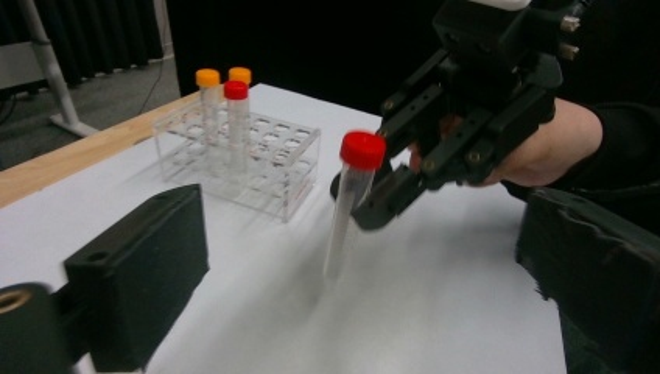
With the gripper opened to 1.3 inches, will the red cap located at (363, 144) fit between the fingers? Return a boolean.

True

